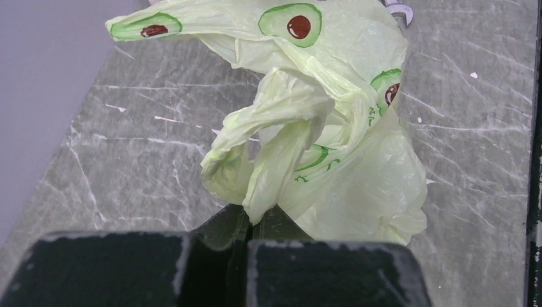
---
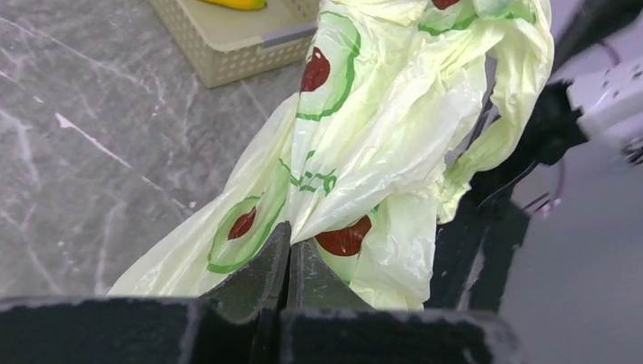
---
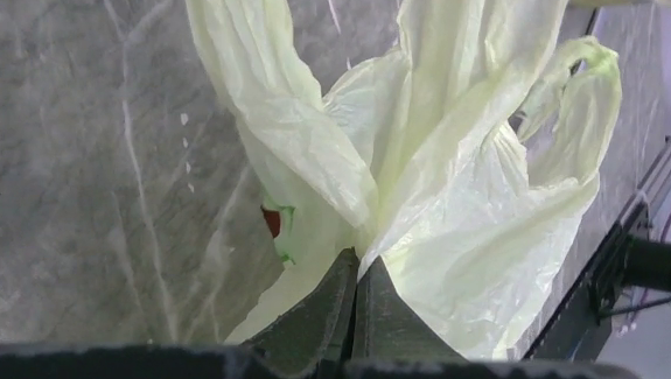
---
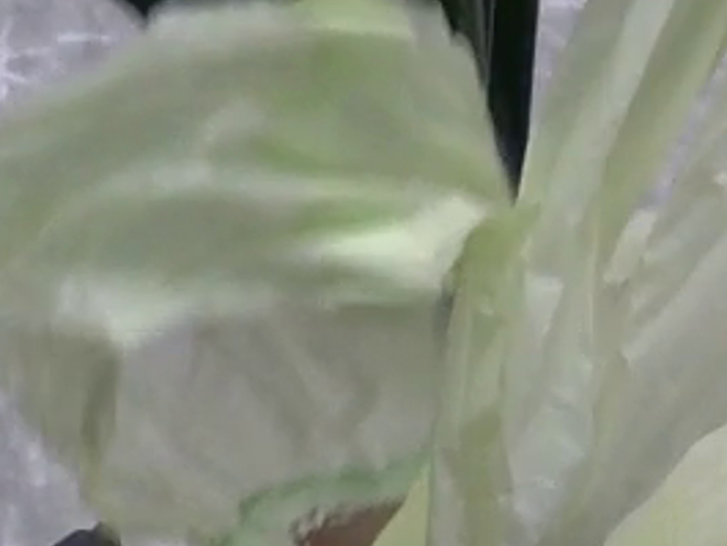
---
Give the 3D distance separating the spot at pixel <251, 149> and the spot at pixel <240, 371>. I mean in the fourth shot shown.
Approximately 0.7 inches.

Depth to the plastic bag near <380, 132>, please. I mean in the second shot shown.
Roughly 5.3 inches.

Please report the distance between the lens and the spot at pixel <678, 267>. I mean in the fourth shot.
About 4.1 inches.

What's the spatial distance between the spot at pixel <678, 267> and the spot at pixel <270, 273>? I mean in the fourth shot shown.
About 1.4 inches, straight-line.

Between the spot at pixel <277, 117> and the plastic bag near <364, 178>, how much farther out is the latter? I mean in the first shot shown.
Just about 5.1 inches.

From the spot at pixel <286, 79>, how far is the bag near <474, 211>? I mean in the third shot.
They're about 3.4 inches apart.

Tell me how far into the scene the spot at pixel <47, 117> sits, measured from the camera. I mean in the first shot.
18.3 inches from the camera.

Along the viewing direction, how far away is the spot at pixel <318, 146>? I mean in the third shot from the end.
5.4 inches or so.

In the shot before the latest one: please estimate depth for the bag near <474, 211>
Approximately 7.4 inches.

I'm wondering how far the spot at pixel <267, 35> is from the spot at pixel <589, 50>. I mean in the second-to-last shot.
About 11.7 inches apart.

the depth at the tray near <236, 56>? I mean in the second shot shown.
Looks like 18.0 inches.

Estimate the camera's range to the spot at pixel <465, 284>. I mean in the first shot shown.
It's 12.4 inches away.

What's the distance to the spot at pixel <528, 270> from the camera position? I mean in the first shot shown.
Its depth is about 12.2 inches.

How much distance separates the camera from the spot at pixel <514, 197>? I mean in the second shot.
Around 23.7 inches.

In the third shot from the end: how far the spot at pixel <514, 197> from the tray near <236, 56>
Around 18.0 inches.

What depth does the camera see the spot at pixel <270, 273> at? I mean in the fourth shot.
Its depth is about 3.8 inches.

